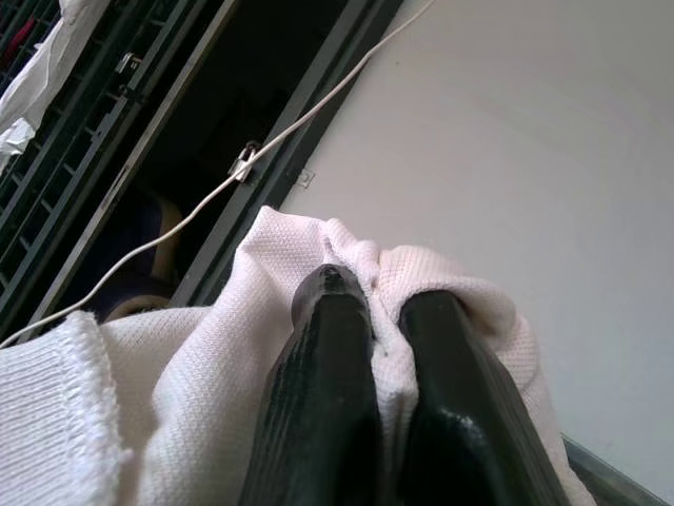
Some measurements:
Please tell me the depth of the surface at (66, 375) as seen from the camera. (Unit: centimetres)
6.7 cm.
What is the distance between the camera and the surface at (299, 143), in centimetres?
82.9 cm.
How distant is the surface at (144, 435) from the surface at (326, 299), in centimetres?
3.4 cm.
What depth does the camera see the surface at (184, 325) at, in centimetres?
8.6 cm.
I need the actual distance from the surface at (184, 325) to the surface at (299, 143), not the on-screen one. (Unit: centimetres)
77.4 cm.
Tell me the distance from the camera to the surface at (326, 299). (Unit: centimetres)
6.9 cm.
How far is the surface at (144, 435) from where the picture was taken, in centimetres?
6.3 cm.
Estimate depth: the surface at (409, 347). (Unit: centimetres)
6.5 cm.
